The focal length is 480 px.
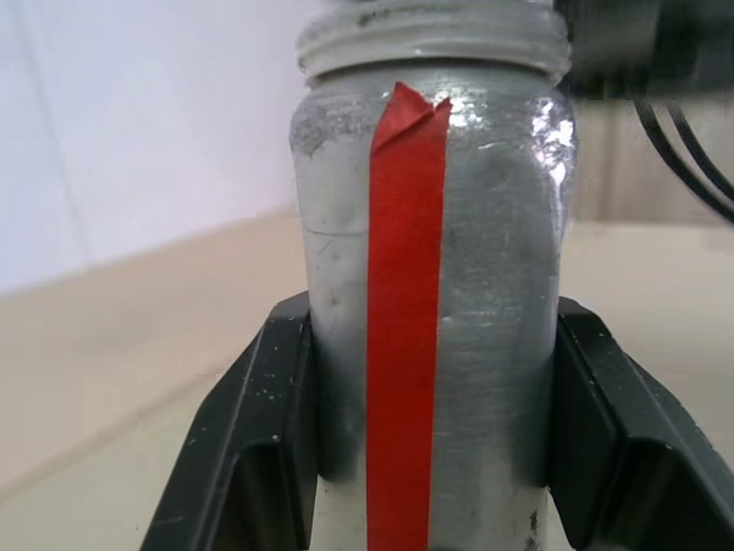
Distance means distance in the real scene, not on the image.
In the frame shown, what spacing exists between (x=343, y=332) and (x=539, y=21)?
0.049 meters

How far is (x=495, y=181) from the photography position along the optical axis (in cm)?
6.1

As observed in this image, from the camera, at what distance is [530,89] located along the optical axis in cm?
6.3

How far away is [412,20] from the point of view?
0.192 ft

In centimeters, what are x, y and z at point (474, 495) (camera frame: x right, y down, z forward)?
(1.5, 3.1, 6.8)

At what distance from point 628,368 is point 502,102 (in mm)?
40

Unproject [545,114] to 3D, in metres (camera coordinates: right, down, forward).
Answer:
(0.024, -0.021, 0.063)

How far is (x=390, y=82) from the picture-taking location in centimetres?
6.1

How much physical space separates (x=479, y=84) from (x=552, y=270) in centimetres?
2.7

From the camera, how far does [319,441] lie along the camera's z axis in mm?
78

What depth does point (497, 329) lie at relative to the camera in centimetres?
6.4

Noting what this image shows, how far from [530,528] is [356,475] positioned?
29 mm

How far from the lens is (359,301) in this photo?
0.218ft

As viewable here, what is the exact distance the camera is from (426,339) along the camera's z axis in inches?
2.49

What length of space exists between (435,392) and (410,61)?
0.142ft

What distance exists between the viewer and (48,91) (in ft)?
1.971

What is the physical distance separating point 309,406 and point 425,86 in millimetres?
48

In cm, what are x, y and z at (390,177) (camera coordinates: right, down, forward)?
(0.3, -1.2, 6.1)
